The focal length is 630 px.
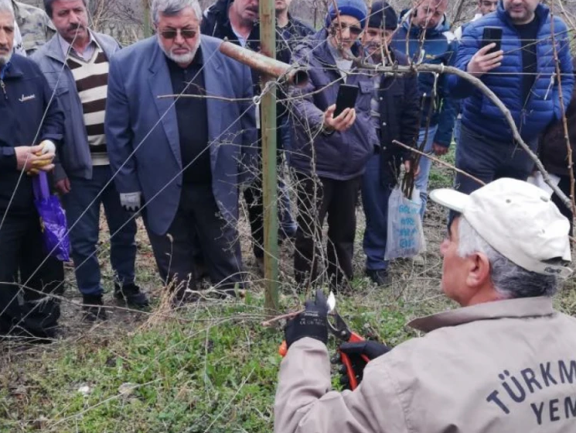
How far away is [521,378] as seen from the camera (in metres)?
1.40

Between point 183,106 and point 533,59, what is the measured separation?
2.29 meters

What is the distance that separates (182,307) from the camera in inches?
140

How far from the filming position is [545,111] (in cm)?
425

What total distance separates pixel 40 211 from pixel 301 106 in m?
1.57

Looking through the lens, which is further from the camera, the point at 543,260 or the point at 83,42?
the point at 83,42

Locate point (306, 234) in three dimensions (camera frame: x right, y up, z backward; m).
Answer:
(0.11, -0.10, -3.72)

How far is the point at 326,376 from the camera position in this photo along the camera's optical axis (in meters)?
1.79

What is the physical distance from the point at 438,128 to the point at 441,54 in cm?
69

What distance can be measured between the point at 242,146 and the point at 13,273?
147 cm

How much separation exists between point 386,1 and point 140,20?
238 inches

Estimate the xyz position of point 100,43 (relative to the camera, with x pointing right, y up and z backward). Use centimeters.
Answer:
(-118, 109, -396)

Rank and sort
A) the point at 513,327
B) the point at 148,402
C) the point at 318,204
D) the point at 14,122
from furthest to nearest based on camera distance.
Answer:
the point at 318,204, the point at 14,122, the point at 148,402, the point at 513,327

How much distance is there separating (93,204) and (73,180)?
0.21 metres

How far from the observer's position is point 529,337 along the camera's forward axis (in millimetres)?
1482

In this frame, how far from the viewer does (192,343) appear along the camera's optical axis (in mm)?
3065

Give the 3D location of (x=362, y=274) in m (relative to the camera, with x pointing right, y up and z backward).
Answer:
(0.56, -0.43, -4.72)

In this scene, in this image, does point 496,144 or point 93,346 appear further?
point 496,144

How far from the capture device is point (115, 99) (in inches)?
141

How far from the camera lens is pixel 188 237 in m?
3.91

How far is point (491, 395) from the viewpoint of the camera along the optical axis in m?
1.37

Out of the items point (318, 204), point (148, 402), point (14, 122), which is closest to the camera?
point (148, 402)

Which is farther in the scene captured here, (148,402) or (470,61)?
(470,61)
